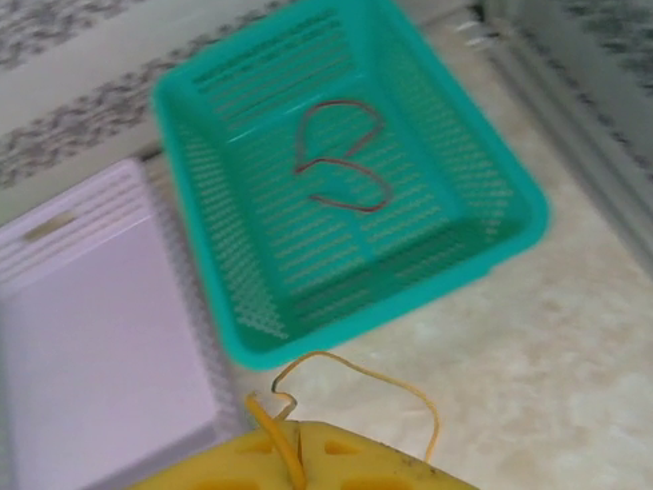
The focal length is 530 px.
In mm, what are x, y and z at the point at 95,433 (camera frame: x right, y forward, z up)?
(-226, 499, -185)

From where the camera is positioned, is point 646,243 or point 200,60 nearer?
point 646,243

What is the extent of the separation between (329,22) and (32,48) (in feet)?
1.004

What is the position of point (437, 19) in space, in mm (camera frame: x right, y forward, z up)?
(136, 655, 278)

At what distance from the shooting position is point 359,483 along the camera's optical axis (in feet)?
0.234

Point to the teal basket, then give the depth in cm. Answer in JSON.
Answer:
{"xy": [391, 305], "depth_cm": 37.6}

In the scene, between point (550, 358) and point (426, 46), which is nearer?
point (550, 358)

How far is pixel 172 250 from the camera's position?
19.90 inches

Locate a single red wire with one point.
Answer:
(331, 160)

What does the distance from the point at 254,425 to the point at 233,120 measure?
33.8 cm

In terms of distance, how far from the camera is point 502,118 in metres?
0.554

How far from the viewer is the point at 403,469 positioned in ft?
0.240

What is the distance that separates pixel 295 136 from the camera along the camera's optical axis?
0.600 meters

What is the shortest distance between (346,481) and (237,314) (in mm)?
355

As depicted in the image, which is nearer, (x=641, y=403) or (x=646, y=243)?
(x=641, y=403)

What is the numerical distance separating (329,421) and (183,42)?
0.422 meters

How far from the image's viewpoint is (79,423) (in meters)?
0.507

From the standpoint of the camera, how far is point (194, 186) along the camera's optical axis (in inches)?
19.05

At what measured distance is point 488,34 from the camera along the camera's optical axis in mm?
641
